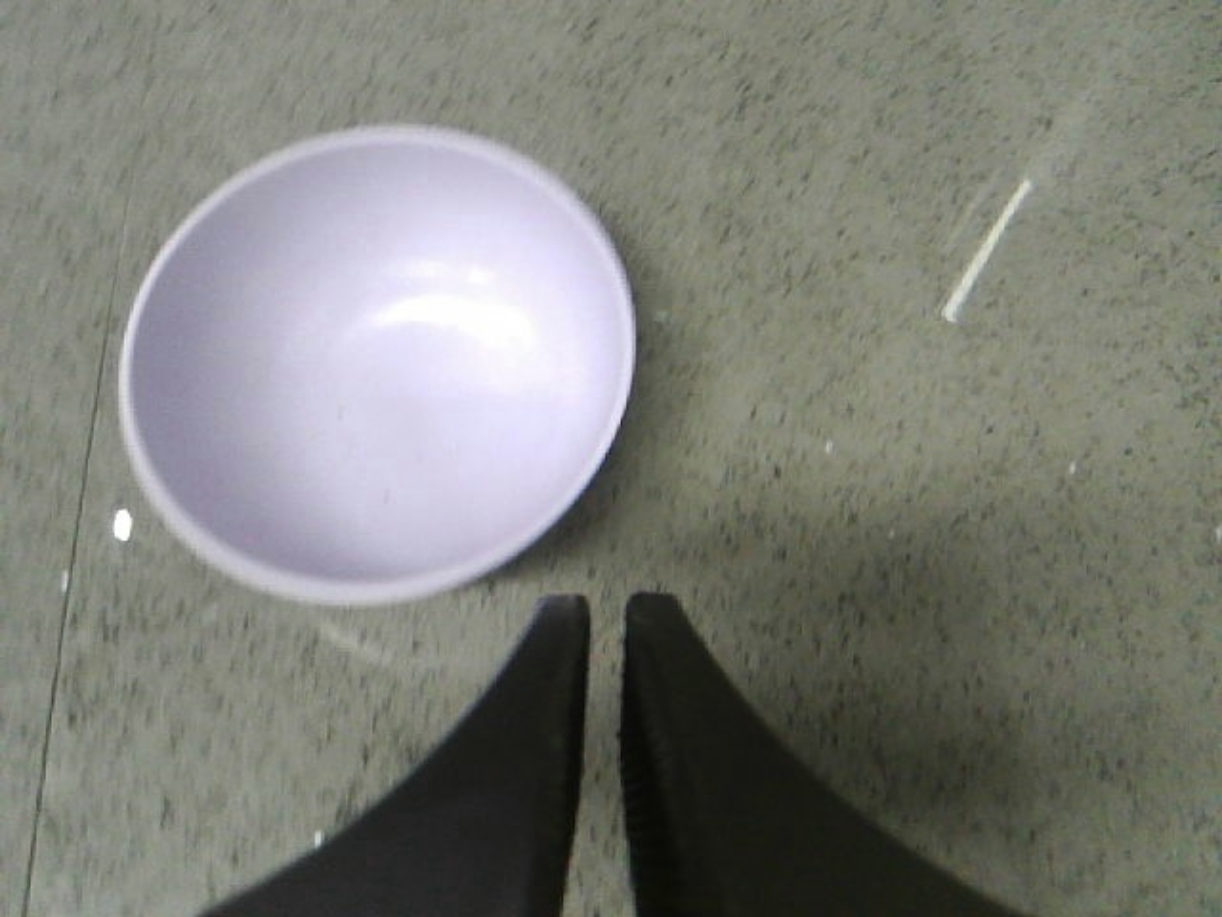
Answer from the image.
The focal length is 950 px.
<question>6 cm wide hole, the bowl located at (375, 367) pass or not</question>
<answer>No</answer>
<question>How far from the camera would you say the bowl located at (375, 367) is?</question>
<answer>29.9 cm</answer>
